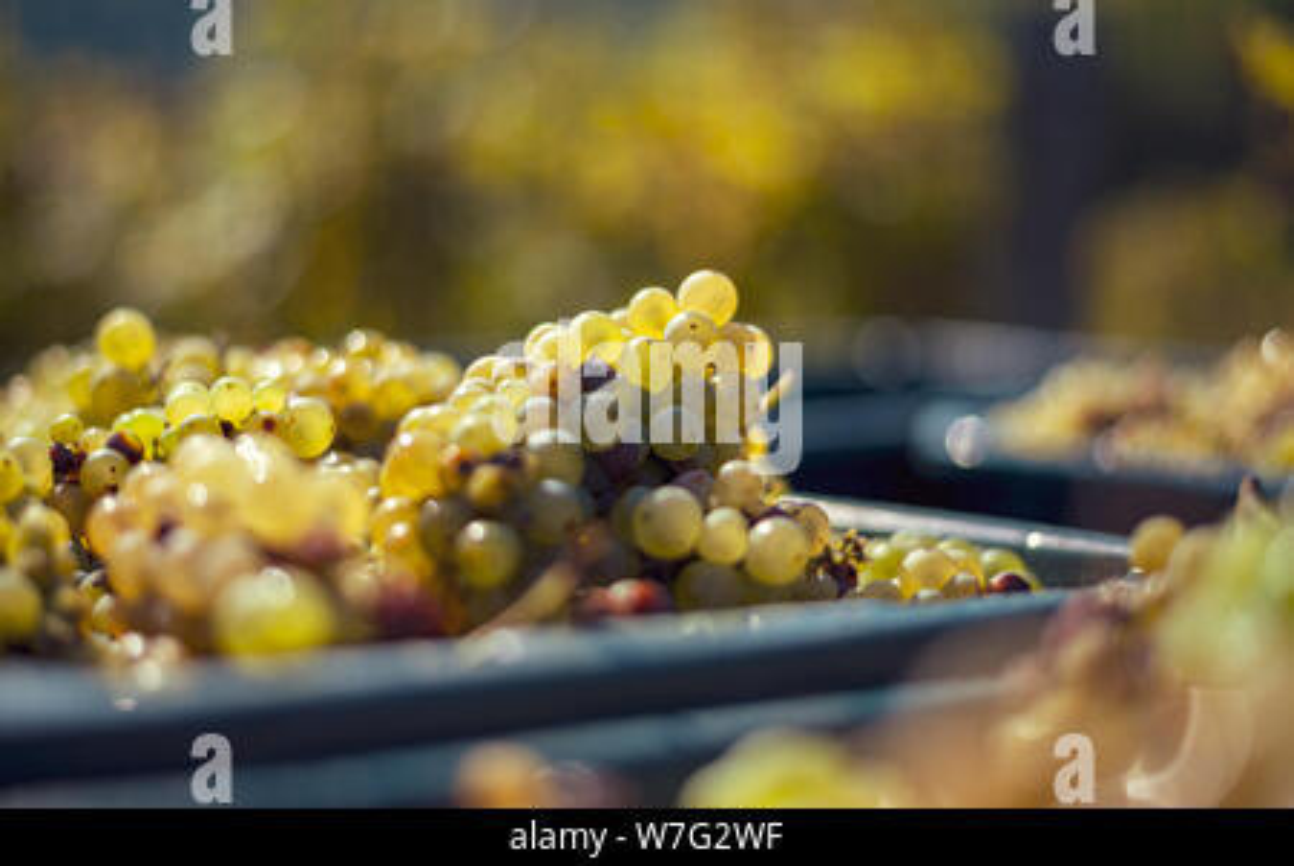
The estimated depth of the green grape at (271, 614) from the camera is 29.4cm.
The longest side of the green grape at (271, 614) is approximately 1.5cm.
